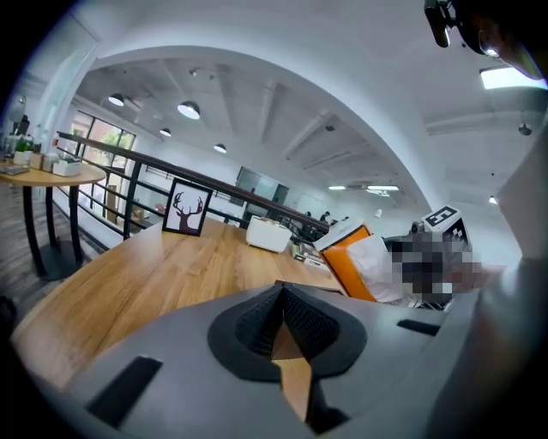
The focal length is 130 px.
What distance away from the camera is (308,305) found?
7.3 cm

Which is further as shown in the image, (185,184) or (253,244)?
(253,244)

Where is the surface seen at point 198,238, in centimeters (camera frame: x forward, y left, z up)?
(48.0, 30.3, -7.7)

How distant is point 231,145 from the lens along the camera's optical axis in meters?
4.904

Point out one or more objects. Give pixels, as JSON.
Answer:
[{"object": "tissue pack", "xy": [348, 261]}]

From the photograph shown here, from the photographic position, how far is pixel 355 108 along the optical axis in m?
0.942

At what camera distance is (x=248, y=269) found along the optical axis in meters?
0.431

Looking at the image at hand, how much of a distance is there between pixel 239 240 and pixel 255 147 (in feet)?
17.950

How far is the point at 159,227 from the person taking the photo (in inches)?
16.08

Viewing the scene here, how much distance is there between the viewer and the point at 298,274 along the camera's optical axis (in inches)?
20.82

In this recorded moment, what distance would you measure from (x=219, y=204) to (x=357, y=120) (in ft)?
16.789

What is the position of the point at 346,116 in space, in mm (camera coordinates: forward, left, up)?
(1046, -752, 1101)

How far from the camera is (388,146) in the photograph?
3.599 feet

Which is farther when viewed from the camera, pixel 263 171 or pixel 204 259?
pixel 263 171

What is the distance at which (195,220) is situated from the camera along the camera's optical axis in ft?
1.547

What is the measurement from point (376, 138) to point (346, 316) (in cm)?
183.6

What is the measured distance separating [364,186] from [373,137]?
384.3 cm
